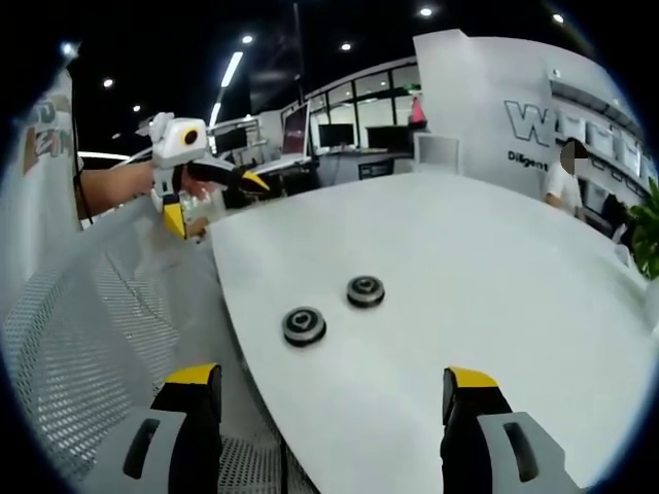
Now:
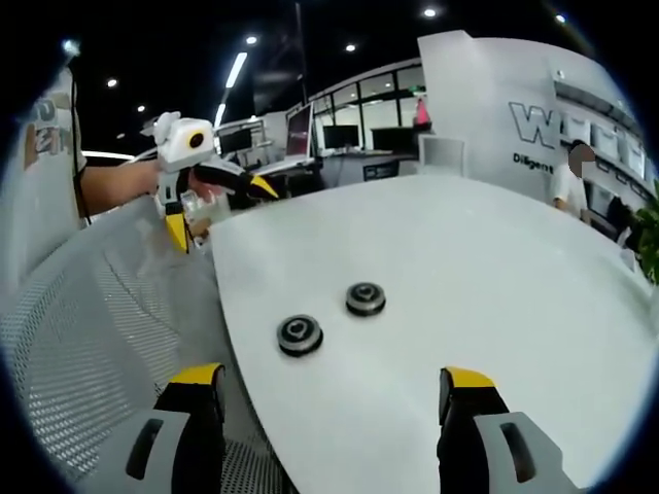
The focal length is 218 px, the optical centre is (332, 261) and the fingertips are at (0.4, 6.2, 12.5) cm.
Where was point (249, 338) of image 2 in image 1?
[255, 328]
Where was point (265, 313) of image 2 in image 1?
[269, 305]
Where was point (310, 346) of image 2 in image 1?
[314, 337]
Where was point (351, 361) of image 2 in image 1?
[354, 351]
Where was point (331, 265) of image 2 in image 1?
[330, 260]
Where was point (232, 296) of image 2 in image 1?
[234, 291]
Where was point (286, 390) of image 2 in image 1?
[293, 379]
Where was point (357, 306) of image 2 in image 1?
[358, 298]
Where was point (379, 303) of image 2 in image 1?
[379, 295]
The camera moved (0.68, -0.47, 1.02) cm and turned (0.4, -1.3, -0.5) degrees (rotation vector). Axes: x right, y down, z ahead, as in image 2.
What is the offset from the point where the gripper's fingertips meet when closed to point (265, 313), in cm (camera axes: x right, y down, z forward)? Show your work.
In image 1: (269, 305)
Lens distortion: small
Corrected for the turn = (269, 305) rotated by (-0.4, 1.3, 0.5) degrees = (274, 306)
Parallax in x = 274 - 265 = 9 px, too small to triangulate
Depth by eye: about 24.5 cm
Right of the camera: about -7.9 cm
Down from the camera: about 6.1 cm
Offset = (right, down, depth) - fingertips = (-7.9, 6.1, 24.5) - (0.4, 6.2, 12.5) = (-8.3, -0.1, 12.0) cm
Would the fingertips close on that exact spot? no
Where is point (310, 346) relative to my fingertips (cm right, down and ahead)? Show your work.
In image 1: (314, 337)
Lens distortion: small
Corrected for the turn = (314, 337) rotated by (-0.4, 1.3, 0.5) degrees = (318, 338)
Parallax in x = 318 - 310 = 8 px, too small to triangulate
Depth by eye: about 18.4 cm
Right of the camera: about -1.9 cm
Down from the camera: about 7.6 cm
Offset = (right, down, depth) - fingertips = (-1.9, 7.6, 18.4) - (0.4, 6.2, 12.5) = (-2.3, 1.4, 5.9) cm
Would the fingertips close on that exact spot? no
